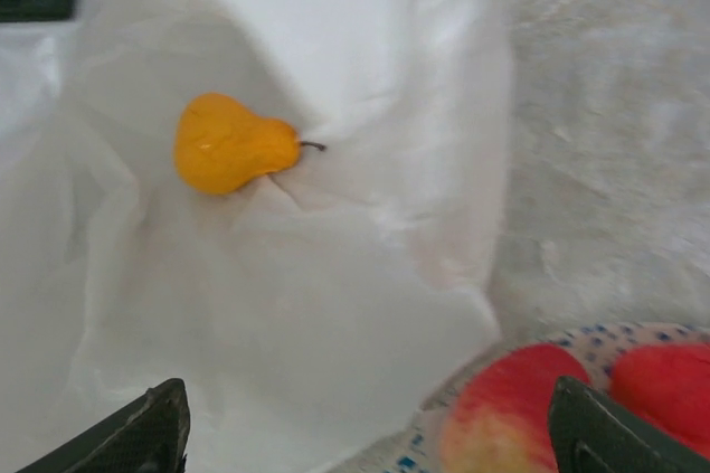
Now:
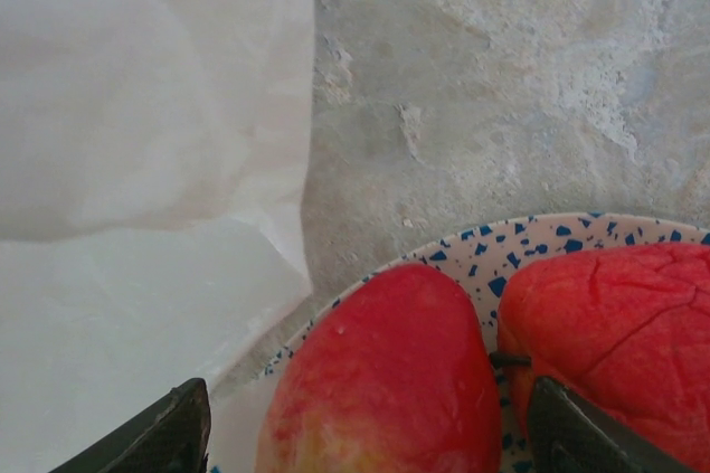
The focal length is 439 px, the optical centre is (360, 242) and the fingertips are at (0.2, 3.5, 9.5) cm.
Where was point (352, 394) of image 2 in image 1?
[508, 402]
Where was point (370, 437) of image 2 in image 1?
[518, 425]
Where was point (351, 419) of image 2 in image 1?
[507, 414]
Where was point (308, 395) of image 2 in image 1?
[480, 400]
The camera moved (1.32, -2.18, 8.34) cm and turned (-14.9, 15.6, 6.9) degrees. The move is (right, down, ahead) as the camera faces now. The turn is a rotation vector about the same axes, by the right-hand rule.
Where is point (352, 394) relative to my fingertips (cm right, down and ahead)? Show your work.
Same point in image 1: (508, 402)
Lens distortion: small
Without the rotation = (508, 402) rotated by (14.9, -15.6, -6.9) degrees = (388, 266)
Parallax in y = 266 - 394 = -128 px
Pixels from centre = 266 - 242 = 24 px
Depth = (focal length * move down - pixels from centre * move ahead) / parallax = (439 * (-2.18) - 24 * 8.34) / (-128) = (-957.02 - 200.16) / (-128) = -1157.18 / (-128) = 9.0 cm
Right of the camera = (x - centre x) * depth / focal length = (352 - 360) * 9.0 / 439 = -0.2 cm
Down from the camera = (y - centre y) * depth / focal length = (394 - 242) * 9.0 / 439 = 3.1 cm
Offset = (right, down, depth) - fingertips = (-0.2, 3.1, 9.0) - (0.2, 3.5, 9.5) = (-0.4, -0.4, -0.5) cm
Is that point where the fingertips would close? yes
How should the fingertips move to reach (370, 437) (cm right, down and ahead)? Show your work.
Same point in image 1: (518, 425)
Lens distortion: small
Without the rotation = (518, 425) rotated by (14.9, -15.6, -6.9) degrees = (398, 284)
Parallax in y = 284 - 437 = -153 px
Pixels from centre = 284 - 242 = 42 px
Depth = (focal length * move down - pixels from centre * move ahead) / parallax = (439 * (-2.18) - 42 * 8.34) / (-153) = (-957.02 - 350.28) / (-153) = -1307.3 / (-153) = 8.5 cm
Right of the camera = (x - centre x) * depth / focal length = (370 - 360) * 8.5 / 439 = 0.2 cm
Down from the camera = (y - centre y) * depth / focal length = (437 - 242) * 8.5 / 439 = 3.8 cm
Offset = (right, down, depth) - fingertips = (0.2, 3.8, 8.5) - (0.2, 3.5, 9.5) = (0.0, 0.3, -1.0) cm
Is that point where the fingertips would close? yes
